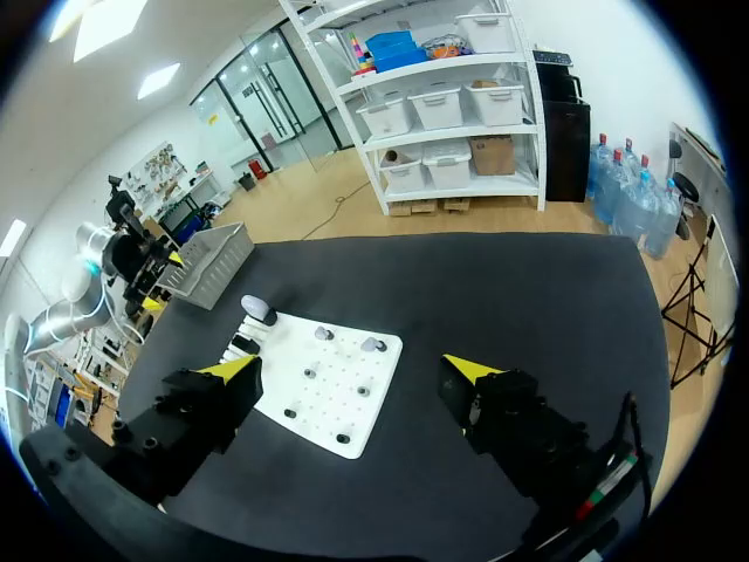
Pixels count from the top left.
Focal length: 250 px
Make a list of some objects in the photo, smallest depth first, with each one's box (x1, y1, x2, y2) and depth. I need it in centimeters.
white pegboard: [238, 313, 403, 459], 28.4 cm
gray plastic basket: [156, 222, 254, 310], 50.6 cm
white plastic bin: [466, 82, 523, 126], 89.0 cm
white plastic bin: [408, 82, 463, 130], 108.8 cm
white metal shelf: [363, 116, 538, 151], 109.2 cm
white plastic bin: [356, 91, 412, 137], 125.1 cm
white metal shelf: [385, 163, 538, 203], 127.4 cm
cardboard box: [470, 135, 515, 176], 130.2 cm
white plastic bin: [422, 138, 472, 190], 133.7 cm
white plastic bin: [379, 155, 426, 193], 153.2 cm
cardboard box: [444, 198, 470, 212], 156.7 cm

